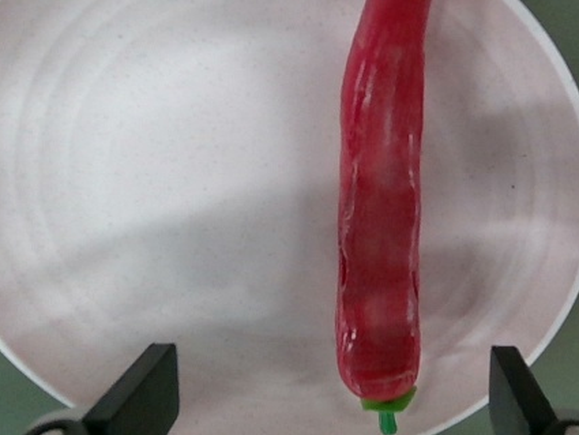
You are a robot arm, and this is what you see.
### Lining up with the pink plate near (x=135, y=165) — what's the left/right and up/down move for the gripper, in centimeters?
left 6.6 / up 5.9

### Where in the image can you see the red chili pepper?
(x=384, y=194)

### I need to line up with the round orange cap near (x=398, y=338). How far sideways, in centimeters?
Not found

